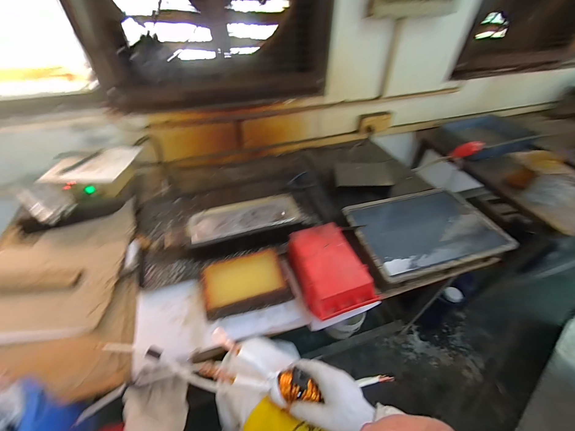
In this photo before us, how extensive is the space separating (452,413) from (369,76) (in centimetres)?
159.0

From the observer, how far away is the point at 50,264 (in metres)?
0.73

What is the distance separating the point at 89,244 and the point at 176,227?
30.4 centimetres

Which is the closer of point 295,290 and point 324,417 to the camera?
point 324,417

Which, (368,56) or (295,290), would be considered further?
(368,56)

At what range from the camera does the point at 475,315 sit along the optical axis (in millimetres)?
1383

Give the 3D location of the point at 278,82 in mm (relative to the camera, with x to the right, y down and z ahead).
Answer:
(-37, -563, 1034)

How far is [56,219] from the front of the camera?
783 millimetres

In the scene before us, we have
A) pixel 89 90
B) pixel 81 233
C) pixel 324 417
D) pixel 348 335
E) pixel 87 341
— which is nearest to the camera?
pixel 324 417

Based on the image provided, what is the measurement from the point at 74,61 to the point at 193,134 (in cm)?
43.2

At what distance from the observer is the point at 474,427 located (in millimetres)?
1099

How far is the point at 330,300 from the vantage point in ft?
1.81

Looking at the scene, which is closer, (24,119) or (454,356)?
(24,119)

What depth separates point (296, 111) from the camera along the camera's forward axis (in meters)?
1.16

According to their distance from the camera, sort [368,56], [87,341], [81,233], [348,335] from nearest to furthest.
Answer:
[87,341]
[81,233]
[368,56]
[348,335]

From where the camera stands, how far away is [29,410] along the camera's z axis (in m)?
0.39

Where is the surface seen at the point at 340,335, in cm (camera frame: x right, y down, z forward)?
(27.0, 60.7, 123.1)

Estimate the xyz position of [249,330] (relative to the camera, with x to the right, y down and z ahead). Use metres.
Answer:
(-0.095, 0.283, 0.602)

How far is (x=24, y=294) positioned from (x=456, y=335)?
1.89 m

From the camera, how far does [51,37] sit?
2.606 ft

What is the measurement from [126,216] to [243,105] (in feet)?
2.05

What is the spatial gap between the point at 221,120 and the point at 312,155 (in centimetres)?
43.5

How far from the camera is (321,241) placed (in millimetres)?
635
